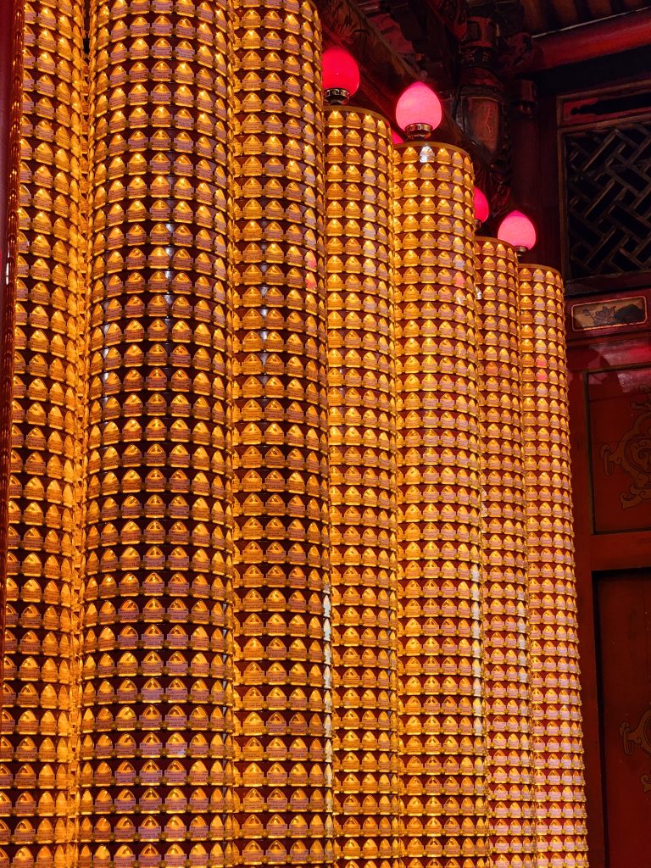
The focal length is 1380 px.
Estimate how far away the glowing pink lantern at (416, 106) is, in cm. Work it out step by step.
Edge pixels: (418, 81), (418, 128)
Real span ~ 17.4 cm
Span in the image = 128 - 81 = 47 px
Depth = focal length * real span / span in the image = 1380 * 17.4 / 47 = 510.9 cm
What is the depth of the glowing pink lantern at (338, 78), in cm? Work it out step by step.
Edge pixels: (339, 47), (339, 103)
Real span ~ 19.8 cm
Span in the image = 103 - 47 = 56 px
Depth = focal length * real span / span in the image = 1380 * 19.8 / 56 = 487.9 cm
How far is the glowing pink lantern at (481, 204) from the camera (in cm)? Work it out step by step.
Edge pixels: (476, 187), (479, 225)
Real span ~ 17.2 cm
Span in the image = sqrt((479 - 476)**2 + (225 - 187)**2) = 38 px
Depth = focal length * real span / span in the image = 1380 * 17.2 / 38 = 624.6 cm
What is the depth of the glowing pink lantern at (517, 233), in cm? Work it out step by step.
Edge pixels: (501, 222), (536, 243)
Real span ~ 18.6 cm
Span in the image = sqrt((536 - 501)**2 + (243 - 222)**2) = 41 px
Depth = focal length * real span / span in the image = 1380 * 18.6 / 41 = 626.0 cm
